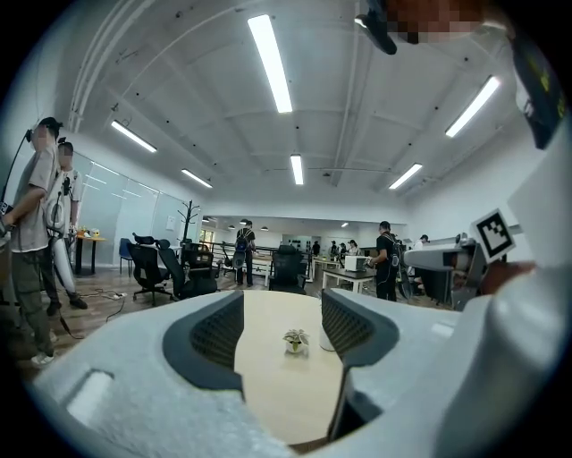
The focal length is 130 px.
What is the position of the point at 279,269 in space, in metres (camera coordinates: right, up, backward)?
(-0.120, -0.757, -2.308)

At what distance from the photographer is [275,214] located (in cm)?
475.9

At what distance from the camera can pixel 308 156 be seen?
350.2 cm

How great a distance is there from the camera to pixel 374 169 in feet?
10.982

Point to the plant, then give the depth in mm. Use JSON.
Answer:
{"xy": [295, 341], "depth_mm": 361}

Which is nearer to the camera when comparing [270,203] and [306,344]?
[306,344]

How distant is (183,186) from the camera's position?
4120 mm

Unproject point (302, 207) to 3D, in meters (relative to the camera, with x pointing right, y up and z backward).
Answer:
(0.571, 0.687, -4.633)

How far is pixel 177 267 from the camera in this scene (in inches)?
62.09

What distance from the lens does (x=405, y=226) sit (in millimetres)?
4011

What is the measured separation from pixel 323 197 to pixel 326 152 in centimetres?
163.8

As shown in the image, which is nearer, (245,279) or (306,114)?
(306,114)

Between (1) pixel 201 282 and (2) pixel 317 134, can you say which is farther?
(2) pixel 317 134

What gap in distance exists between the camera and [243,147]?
10.976 ft

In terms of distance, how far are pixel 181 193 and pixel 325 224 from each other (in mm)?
5553

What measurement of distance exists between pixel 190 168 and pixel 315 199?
4665 millimetres

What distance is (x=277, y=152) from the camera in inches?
139.49

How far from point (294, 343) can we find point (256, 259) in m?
3.545

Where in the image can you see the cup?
[326, 341]
